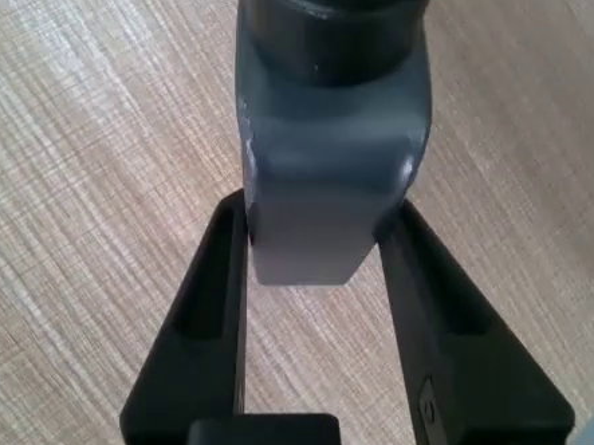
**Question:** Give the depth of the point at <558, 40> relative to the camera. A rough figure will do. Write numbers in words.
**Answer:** twenty-four centimetres

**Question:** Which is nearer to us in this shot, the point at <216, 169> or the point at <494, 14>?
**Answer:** the point at <216, 169>

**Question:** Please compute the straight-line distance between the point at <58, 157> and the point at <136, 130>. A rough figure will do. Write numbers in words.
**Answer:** three centimetres

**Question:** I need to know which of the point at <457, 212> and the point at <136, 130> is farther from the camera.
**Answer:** the point at <457, 212>

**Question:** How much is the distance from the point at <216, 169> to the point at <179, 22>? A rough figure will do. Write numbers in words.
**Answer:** six centimetres

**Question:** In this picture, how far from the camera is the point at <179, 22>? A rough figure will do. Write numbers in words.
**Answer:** eighteen centimetres

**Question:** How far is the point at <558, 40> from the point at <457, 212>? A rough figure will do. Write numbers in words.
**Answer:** eleven centimetres

